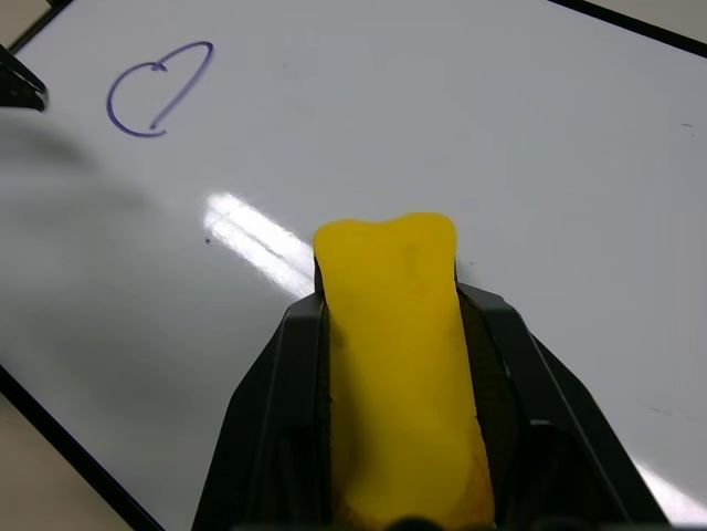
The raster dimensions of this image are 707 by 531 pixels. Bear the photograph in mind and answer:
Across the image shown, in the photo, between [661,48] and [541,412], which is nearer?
[541,412]

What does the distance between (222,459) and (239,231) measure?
88 mm

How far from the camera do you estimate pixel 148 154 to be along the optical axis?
0.16 m

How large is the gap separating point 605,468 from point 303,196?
0.11m

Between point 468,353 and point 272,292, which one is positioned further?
point 272,292

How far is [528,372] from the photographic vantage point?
68mm

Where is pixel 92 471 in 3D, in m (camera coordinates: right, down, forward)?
(-0.066, 0.053, 0.110)

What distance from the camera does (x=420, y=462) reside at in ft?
0.25

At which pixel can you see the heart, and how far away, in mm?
(155, 89), 167 mm

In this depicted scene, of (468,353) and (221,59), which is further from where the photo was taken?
(221,59)

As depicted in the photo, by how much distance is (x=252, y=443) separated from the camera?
0.06 metres

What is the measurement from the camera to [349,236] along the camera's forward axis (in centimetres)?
10.4

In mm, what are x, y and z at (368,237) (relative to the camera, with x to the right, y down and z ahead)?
(5, -7, 104)

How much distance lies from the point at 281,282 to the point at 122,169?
0.254 feet

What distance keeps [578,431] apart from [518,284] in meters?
0.06

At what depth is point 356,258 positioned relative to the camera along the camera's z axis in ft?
0.33

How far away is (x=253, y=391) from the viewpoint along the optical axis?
0.07 meters

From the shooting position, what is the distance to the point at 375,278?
0.10 meters
